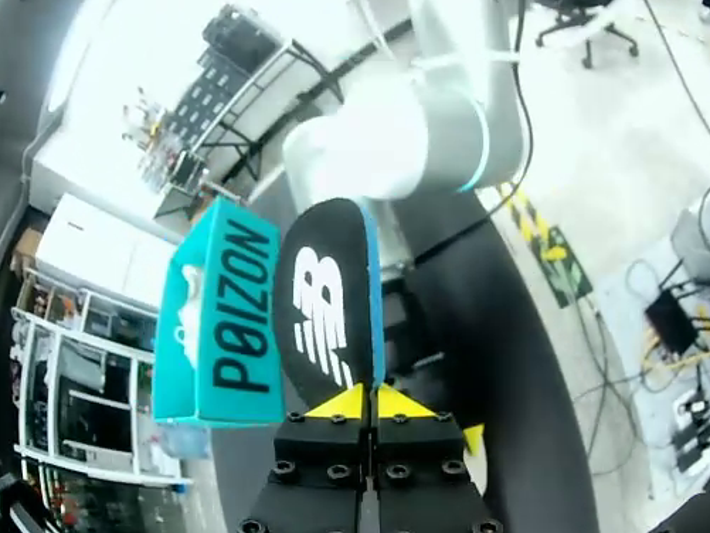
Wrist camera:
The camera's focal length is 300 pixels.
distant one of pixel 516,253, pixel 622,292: pixel 516,253
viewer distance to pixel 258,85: 2.42 metres
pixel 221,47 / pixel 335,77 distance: 1.20 metres
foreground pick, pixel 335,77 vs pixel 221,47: pixel 221,47
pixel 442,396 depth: 0.30 metres
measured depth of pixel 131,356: 2.09 metres
